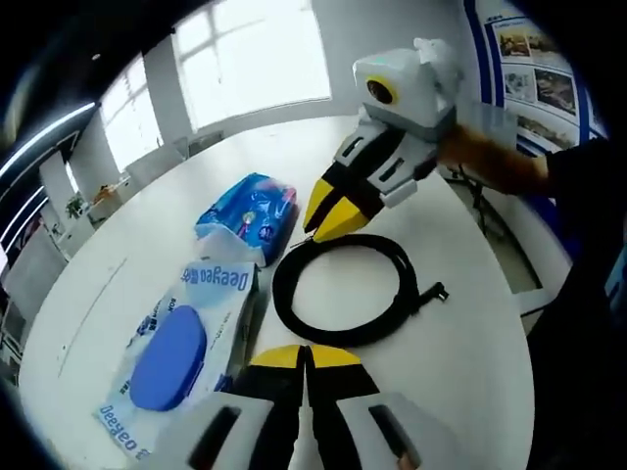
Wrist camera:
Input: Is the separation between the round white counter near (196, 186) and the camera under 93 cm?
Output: yep
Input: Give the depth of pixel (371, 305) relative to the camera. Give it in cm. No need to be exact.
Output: 16 cm
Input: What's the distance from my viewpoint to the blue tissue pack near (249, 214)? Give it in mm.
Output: 228 mm
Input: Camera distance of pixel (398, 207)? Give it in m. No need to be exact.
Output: 0.26 m
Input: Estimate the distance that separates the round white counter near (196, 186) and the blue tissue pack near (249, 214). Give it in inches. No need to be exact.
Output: 15 in
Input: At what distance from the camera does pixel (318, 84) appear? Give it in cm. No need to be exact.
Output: 156 cm
